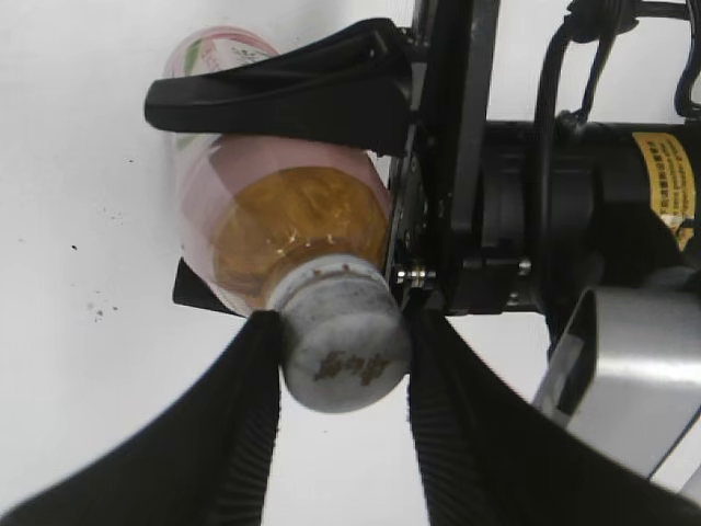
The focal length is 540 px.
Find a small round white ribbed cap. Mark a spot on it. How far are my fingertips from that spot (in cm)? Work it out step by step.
Where the fingertips would meet: pixel (348, 355), depth ≈ 12.1 cm
Small round white ribbed cap: pixel (341, 343), depth ≈ 10.7 cm
Ahead = object depth - fingertip depth = 10.7 - 12.1 = -1.4 cm
Right of the fingertips ≈ -0.1 cm
Down from the fingertips ≈ -0.5 cm
Distance = √(ahead² + right² + down²) = √((-1.4)² + (-0.1)² + (-0.5)²) = 1.5 cm
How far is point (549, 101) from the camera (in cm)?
14.9
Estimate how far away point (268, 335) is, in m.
0.10
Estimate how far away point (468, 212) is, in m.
0.15
